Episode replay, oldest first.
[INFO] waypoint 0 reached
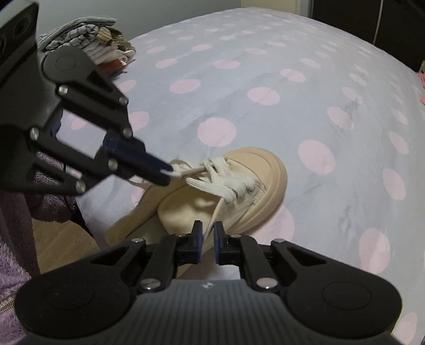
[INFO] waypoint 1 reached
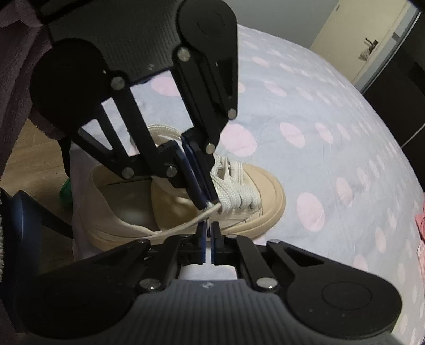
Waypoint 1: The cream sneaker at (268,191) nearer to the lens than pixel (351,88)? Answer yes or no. yes
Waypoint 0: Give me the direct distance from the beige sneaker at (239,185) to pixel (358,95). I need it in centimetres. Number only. 50.1
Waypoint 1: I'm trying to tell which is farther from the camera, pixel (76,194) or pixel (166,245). pixel (76,194)
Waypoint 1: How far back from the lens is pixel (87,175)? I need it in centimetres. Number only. 23.3
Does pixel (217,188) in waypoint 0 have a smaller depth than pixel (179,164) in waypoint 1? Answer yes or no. no
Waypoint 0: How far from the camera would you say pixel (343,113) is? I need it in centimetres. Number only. 36.4
